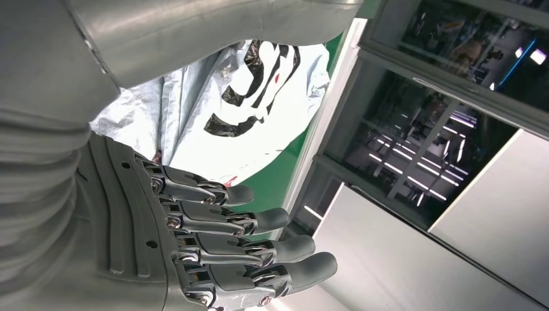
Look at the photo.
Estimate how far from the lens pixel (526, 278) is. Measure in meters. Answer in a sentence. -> The depth is 1.83 m.
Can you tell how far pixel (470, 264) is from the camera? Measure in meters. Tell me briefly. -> 1.97 m or so.
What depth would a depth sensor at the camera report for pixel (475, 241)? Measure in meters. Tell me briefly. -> Around 1.93 m.
